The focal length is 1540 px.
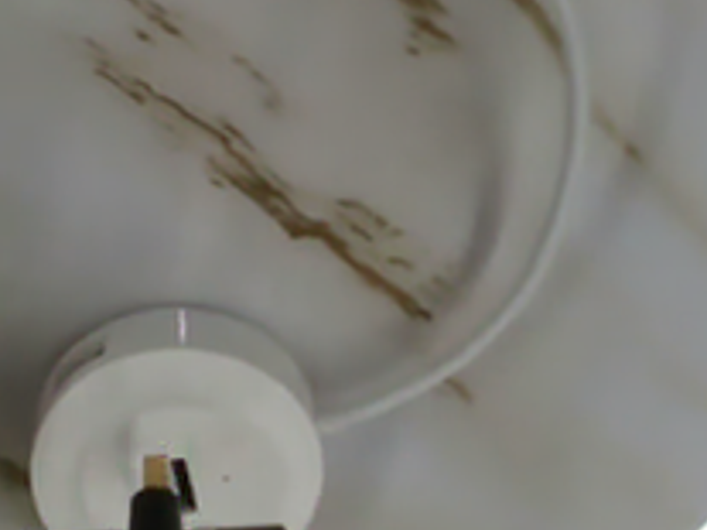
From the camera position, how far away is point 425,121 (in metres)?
0.304

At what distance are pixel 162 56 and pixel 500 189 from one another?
0.073 metres

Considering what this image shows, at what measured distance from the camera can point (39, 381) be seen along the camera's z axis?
12.65 inches

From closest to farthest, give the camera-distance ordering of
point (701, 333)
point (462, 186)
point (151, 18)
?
1. point (151, 18)
2. point (462, 186)
3. point (701, 333)

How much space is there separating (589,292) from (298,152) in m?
0.069

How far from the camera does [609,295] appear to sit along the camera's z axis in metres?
0.328

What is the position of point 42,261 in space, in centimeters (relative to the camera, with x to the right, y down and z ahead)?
(-6.3, 0.0, 30.9)

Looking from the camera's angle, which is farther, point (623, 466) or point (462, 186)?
point (623, 466)

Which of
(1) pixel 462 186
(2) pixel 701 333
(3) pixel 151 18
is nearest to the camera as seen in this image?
(3) pixel 151 18

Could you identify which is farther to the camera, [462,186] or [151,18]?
[462,186]

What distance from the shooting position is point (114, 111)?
0.969ft

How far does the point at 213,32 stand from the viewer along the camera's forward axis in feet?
0.952

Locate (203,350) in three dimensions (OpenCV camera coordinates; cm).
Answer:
(-2.9, 1.7, 30.3)

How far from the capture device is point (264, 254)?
31.4 centimetres

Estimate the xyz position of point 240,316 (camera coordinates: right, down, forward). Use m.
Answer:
(-0.023, 0.011, 0.320)

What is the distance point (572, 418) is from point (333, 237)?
0.225ft

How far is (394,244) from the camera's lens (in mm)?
316

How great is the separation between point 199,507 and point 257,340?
36 millimetres

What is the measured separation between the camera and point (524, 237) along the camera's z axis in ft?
1.047

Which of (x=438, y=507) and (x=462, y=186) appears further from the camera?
(x=438, y=507)

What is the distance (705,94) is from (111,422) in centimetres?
13.3

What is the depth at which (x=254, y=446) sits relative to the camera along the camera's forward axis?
31.1 centimetres

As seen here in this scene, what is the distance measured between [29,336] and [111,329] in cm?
1.8
